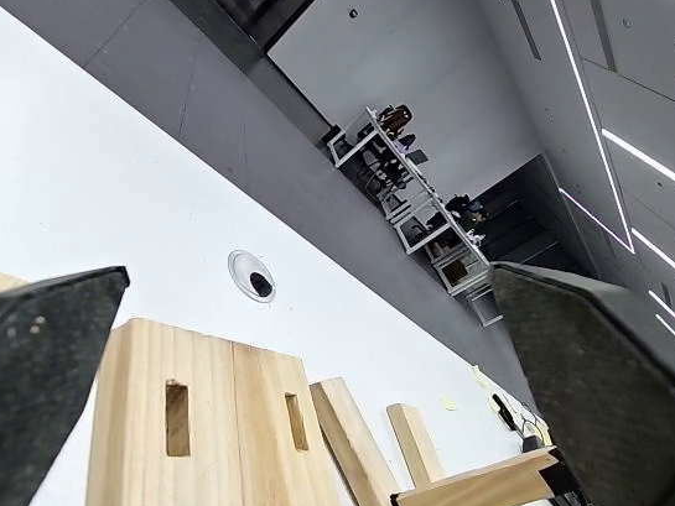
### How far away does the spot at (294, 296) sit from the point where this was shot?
379 mm

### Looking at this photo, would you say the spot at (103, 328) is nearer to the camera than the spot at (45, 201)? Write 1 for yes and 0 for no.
1

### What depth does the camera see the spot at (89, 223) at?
237 mm

